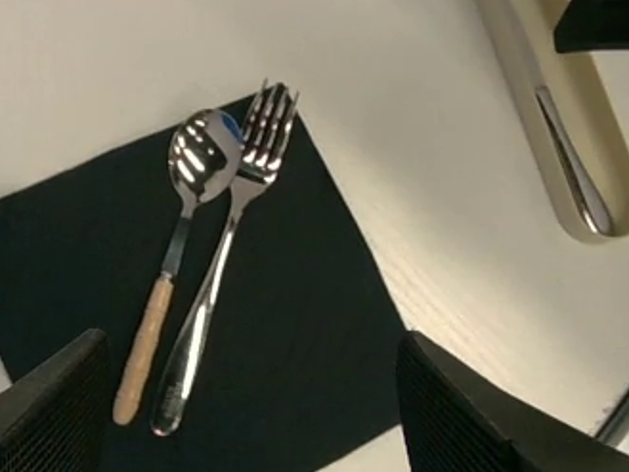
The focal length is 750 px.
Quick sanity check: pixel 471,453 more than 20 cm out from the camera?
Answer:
no
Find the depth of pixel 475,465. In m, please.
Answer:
0.102 m
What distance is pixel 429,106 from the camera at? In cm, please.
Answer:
44.8 cm
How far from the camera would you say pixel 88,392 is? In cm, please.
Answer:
12.8 cm
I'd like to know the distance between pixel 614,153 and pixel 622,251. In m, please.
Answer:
0.058 m
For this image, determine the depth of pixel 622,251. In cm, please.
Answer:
45.8 cm
